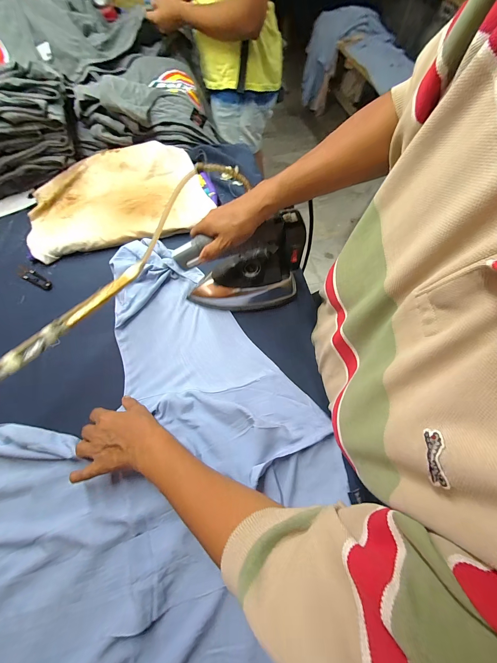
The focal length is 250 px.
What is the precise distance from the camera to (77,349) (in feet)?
1.403

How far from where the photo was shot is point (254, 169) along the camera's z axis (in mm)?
606

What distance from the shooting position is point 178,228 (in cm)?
52.0

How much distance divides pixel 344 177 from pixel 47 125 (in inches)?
24.36

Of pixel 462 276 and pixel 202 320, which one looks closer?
pixel 462 276

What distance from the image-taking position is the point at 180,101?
635mm

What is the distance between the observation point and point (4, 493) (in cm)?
34.1

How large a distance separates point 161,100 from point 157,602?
0.918 meters

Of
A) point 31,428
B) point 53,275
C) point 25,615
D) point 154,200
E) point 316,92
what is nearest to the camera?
point 25,615

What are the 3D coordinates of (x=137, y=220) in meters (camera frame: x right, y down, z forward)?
(-0.232, -0.230, 0.527)

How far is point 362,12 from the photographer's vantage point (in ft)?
5.456

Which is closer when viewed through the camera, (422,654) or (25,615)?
(422,654)

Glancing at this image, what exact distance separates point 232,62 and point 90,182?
57.1cm

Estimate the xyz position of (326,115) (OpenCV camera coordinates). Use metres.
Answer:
(0.679, -1.876, 2.194)

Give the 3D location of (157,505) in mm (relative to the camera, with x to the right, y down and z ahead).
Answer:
(-121, 229, 334)

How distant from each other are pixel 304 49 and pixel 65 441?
9.129ft

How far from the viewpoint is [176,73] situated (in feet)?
2.410

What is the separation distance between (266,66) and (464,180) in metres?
0.946

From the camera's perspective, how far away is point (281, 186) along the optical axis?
0.303m

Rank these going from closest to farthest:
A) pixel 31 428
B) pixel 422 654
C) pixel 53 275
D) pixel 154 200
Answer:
pixel 422 654
pixel 31 428
pixel 53 275
pixel 154 200

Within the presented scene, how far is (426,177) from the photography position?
6.95 inches

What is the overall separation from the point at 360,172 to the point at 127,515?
0.508 meters

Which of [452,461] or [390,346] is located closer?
[452,461]
